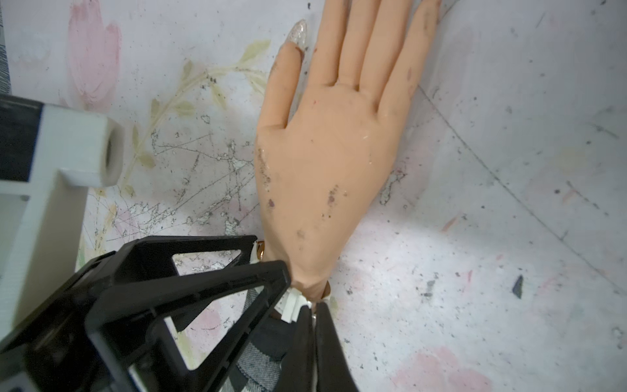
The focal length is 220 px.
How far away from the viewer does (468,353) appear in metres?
0.135

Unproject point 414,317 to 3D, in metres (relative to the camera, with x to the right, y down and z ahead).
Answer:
(0.069, 0.078, 0.145)

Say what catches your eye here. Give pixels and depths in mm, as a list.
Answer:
- watch [293, 304]: 131 mm

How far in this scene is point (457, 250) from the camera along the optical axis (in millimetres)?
131

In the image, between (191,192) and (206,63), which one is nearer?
(206,63)

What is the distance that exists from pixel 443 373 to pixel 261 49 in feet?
0.803

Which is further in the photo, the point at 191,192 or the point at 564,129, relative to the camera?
the point at 191,192

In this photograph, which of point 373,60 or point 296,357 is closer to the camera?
point 296,357

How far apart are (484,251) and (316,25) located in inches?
6.57

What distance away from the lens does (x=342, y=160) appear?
118 millimetres

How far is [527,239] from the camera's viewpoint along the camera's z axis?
11.7 centimetres

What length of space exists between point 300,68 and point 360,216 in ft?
0.310

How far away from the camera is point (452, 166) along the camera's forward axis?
0.414ft

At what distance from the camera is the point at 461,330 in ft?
0.443

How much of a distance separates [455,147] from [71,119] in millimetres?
183

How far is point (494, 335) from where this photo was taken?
0.422 feet

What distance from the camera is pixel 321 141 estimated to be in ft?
0.401

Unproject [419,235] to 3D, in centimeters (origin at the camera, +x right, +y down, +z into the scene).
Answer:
(6.9, 2.5, 13.8)
